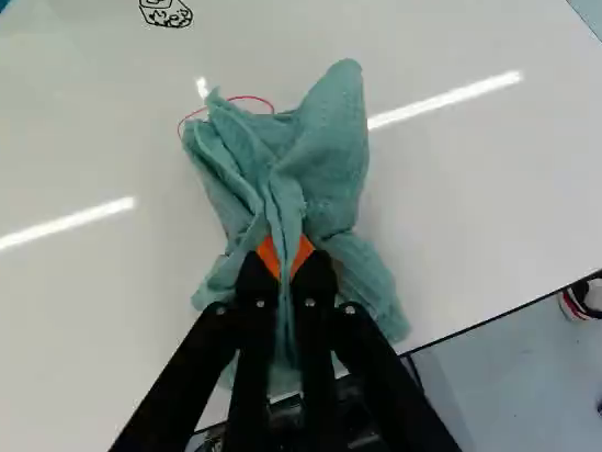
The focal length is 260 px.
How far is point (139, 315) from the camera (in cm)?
21.3
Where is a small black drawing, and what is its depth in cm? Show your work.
Location: (166, 9)
Edges: (140, 10), (191, 10)
Size in the image = 191 − 140 = 51 px
True size ≈ 6.1 cm
Depth = focal length × true size ÷ size in the image = 260 × 6.1 ÷ 51 = 31.1 cm
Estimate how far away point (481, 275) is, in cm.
20.4
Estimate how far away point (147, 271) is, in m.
0.222
